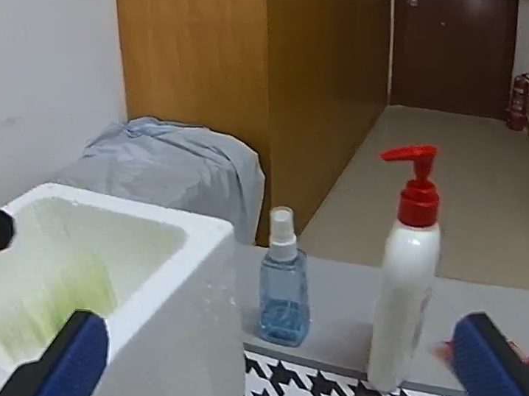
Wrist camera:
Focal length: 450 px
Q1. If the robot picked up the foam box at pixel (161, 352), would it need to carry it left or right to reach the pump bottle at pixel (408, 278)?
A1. Right.

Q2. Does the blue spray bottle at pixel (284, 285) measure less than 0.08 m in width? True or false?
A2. True.

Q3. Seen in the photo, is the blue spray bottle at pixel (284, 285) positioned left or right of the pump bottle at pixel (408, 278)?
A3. Left.

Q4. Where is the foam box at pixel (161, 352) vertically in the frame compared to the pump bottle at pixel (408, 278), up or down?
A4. Down.

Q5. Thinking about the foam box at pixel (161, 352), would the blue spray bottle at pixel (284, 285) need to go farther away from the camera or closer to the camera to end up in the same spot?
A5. Closer.

